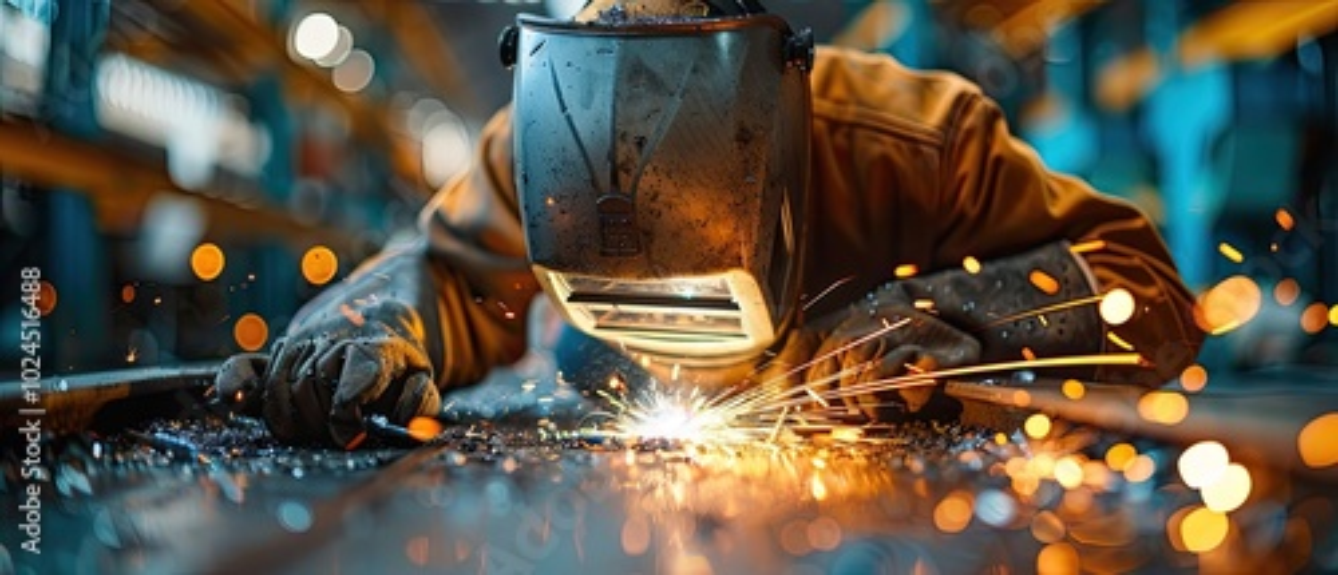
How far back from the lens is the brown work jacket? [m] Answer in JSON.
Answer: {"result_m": 2.00}
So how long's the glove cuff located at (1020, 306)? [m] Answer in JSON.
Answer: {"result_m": 0.16}
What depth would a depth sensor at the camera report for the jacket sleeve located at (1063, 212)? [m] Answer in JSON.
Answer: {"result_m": 2.01}
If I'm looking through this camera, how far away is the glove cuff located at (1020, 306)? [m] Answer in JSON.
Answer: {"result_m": 1.86}
